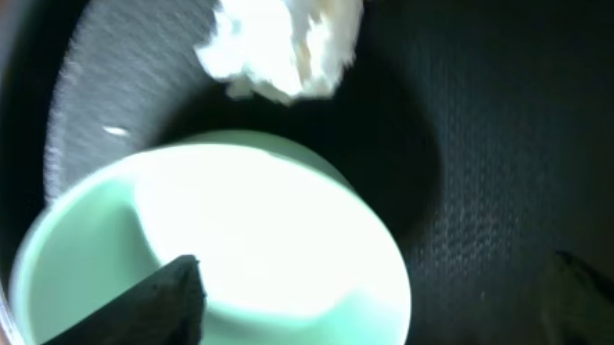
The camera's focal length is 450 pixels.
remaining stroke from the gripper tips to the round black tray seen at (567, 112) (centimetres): 10.0
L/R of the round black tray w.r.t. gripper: right
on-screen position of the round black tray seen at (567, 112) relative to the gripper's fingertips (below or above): above
